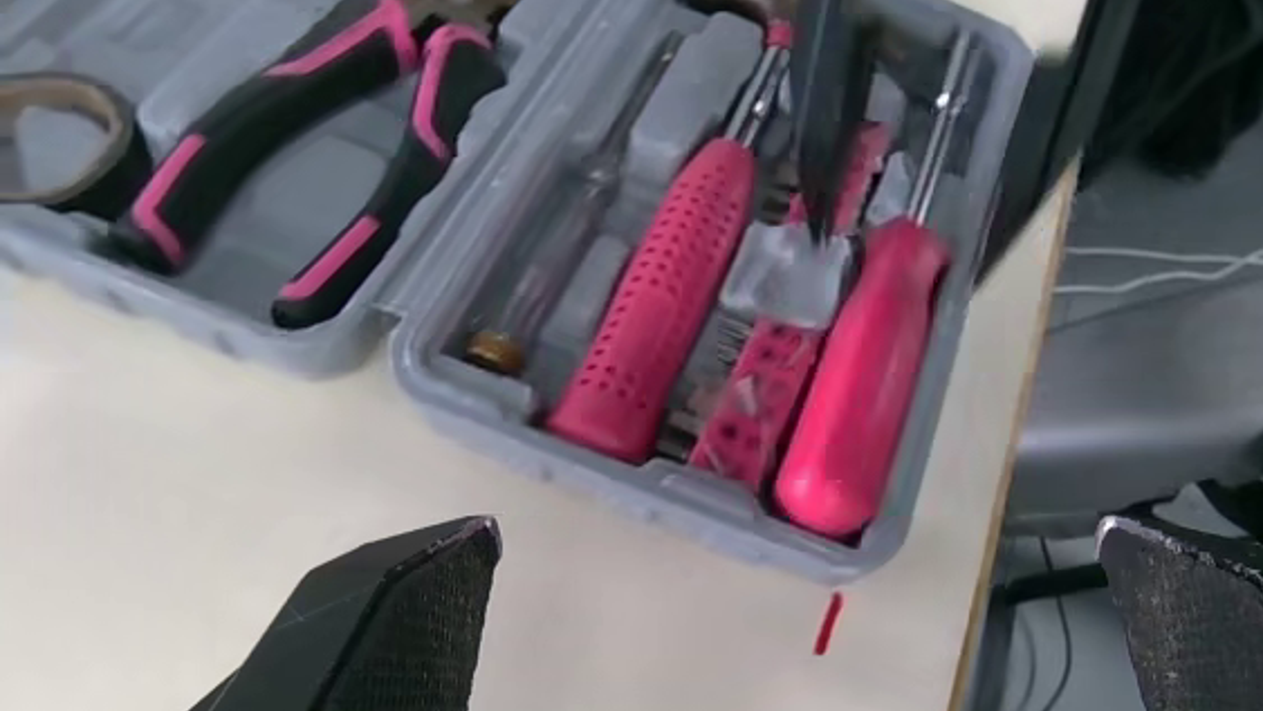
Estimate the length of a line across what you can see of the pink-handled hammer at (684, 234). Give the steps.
Actual size ≈ 2.2 cm
Edges: (654, 219), (730, 258)
Apparent size = sqrt((730 - 654)^2 + (258 - 219)^2) = 85 px
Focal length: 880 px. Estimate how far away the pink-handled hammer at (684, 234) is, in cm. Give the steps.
Distance from the camera = focal length * actual size / apparent size = 880 * 2.2 / 85 = 22.8 cm
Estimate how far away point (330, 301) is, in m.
0.199
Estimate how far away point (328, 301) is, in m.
0.198
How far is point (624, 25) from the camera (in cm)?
24.9
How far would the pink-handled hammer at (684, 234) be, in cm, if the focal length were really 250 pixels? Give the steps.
Distance from the camera = focal length * actual size / apparent size = 250 * 2.2 / 85 = 6.5 cm
